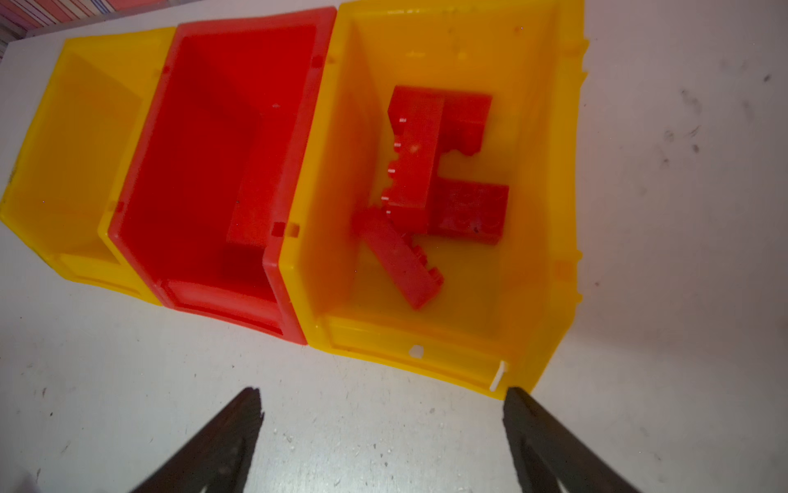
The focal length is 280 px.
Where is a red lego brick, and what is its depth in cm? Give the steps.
Location: (403, 261)
Edge pixels: (365, 210), (432, 297)
Span in the image = sqrt((432 - 365)^2 + (297 - 210)^2) = 110 px
Physical span: about 6.4 cm
Distance from the camera = focal length * physical span / span in the image = 280 * 6.4 / 110 = 16.3 cm
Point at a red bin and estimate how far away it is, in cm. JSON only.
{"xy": [198, 228], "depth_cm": 21.1}
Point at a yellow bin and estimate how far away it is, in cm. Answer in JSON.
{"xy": [58, 204], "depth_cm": 22.5}
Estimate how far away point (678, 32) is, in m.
0.181
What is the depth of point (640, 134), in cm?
17.5
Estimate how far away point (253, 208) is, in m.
0.234
